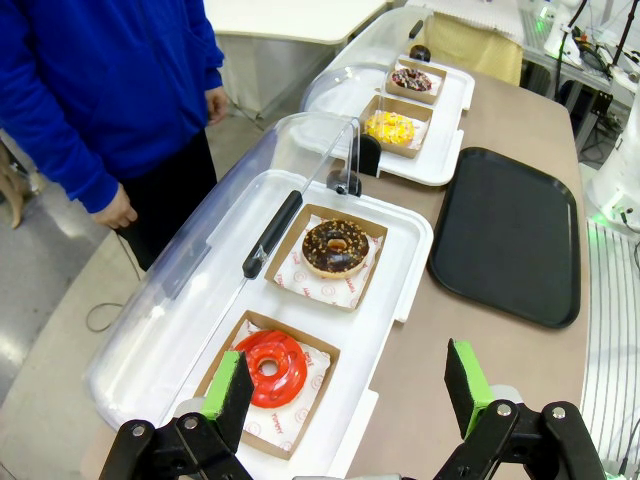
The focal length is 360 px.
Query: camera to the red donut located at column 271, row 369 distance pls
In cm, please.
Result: 41.1 cm
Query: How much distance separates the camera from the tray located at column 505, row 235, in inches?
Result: 21.7 in
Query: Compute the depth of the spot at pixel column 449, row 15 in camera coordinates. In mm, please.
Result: 1145 mm
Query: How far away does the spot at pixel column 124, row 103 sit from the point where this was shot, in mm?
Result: 559 mm
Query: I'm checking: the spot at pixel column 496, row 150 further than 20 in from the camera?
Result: yes
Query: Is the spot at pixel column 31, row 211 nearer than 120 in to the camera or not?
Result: yes
